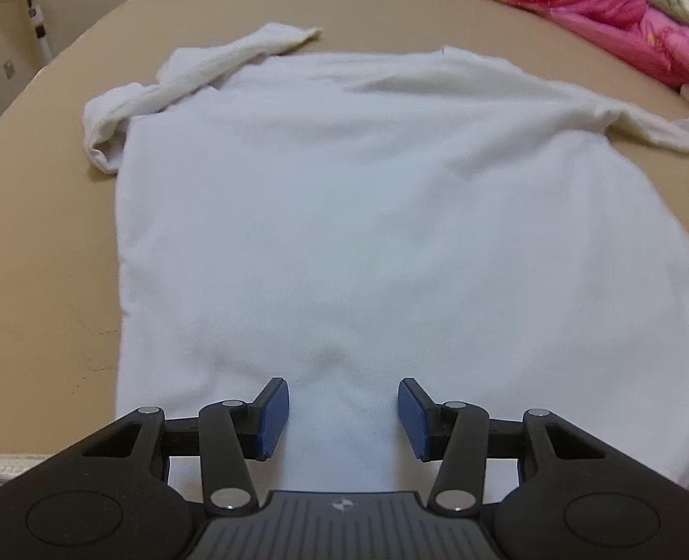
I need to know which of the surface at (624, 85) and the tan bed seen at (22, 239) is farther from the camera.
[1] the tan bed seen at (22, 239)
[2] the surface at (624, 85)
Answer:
2
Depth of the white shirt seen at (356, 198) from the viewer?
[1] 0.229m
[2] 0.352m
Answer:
1
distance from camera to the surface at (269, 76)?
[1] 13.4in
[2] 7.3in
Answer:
1
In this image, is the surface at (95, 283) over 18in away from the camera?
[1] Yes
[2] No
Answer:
2
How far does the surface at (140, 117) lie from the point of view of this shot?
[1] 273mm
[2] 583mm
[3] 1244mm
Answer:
1
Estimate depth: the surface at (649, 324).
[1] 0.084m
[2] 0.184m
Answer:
2
